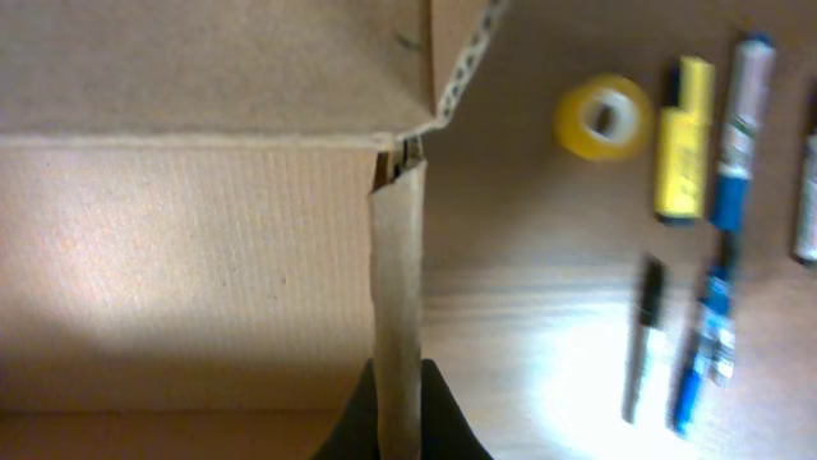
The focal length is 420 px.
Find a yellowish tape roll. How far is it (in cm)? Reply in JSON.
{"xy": [605, 109], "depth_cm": 28.4}
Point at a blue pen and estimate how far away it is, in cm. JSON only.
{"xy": [756, 50], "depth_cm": 29.5}
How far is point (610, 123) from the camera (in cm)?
28.7
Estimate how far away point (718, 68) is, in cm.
30.4
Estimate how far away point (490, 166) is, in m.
0.291
